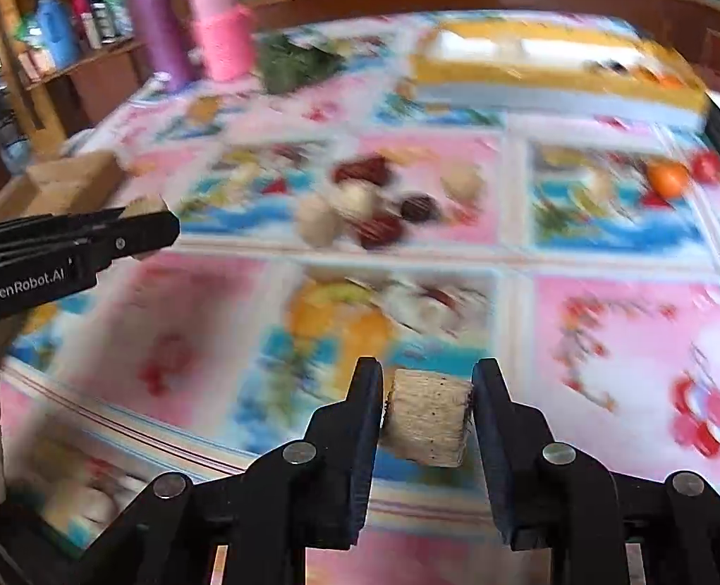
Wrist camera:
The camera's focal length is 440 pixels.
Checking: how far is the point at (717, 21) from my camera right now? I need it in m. 0.786 m or so.
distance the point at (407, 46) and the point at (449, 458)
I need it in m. Estimated: 0.554 m.
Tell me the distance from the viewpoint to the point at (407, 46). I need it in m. Roughly 0.516 m.
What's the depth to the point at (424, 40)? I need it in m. The camera is 0.425 m from the point at (424, 40).
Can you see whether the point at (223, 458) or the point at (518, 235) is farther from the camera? I think the point at (518, 235).
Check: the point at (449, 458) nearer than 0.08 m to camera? No.
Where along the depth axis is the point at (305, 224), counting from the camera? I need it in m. Approximately 0.267 m.
